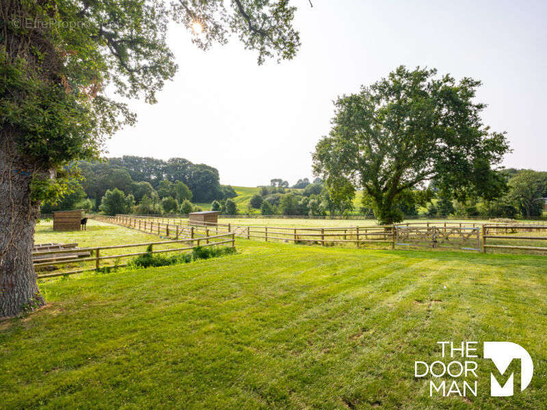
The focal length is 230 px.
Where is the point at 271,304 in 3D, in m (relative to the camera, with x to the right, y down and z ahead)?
(-0.04, 2.05, 4.69)

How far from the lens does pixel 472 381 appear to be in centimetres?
268

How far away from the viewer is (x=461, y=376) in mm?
2758

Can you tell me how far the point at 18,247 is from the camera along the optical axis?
429 cm

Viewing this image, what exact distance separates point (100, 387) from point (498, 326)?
5.63 m

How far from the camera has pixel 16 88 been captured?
399cm

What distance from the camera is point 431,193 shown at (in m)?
20.0

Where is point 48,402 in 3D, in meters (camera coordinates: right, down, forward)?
(-2.34, 2.05, 2.37)

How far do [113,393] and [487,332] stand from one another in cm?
511

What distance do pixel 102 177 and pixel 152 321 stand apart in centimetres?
8856

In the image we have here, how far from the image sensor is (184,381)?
263 centimetres

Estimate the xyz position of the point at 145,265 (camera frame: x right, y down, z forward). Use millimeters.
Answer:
(-4547, 2158, 8117)

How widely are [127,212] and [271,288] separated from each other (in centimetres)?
6569

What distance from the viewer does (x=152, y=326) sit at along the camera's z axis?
3.83 metres

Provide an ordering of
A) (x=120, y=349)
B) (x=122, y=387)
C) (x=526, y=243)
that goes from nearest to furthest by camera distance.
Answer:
(x=122, y=387) < (x=120, y=349) < (x=526, y=243)

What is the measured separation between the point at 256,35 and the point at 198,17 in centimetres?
184

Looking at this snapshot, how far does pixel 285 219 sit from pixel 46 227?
46436 millimetres

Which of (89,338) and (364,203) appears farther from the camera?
(364,203)

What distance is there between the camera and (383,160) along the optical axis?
18.4 m

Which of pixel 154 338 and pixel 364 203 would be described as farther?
pixel 364 203

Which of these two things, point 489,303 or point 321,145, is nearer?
point 489,303

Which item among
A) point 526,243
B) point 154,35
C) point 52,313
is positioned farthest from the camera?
point 526,243

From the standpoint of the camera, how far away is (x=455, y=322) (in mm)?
3807
